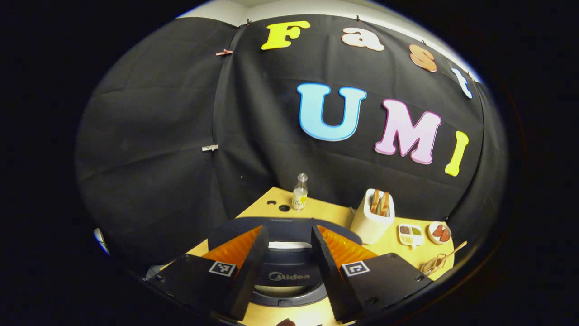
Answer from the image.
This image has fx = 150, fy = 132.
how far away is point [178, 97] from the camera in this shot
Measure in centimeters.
roughly 48.3 cm
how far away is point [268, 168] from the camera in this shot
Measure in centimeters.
roughly 85.4 cm
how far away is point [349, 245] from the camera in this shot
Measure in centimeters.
roughly 9.8 cm
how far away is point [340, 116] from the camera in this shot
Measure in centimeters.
roughly 62.9 cm
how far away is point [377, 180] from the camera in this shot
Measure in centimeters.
roughly 66.3 cm
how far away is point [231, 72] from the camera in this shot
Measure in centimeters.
roughly 67.7 cm
